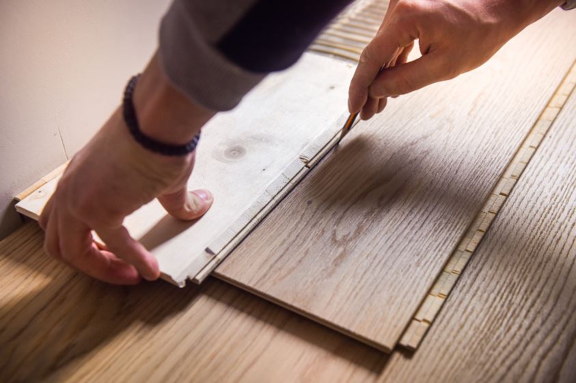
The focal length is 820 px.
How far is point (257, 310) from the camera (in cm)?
82.0
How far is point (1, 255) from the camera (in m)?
0.890
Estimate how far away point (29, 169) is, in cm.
94.9
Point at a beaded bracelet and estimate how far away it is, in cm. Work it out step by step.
Pixel: (145, 138)
Edges: (123, 100), (182, 155)
Span in the image = √((182 − 123)² + (155 − 100)²) = 81 px
Real span ≈ 7.0 cm
Distance = focal length × real span ÷ span in the image = 820 × 7.0 ÷ 81 = 70.9 cm
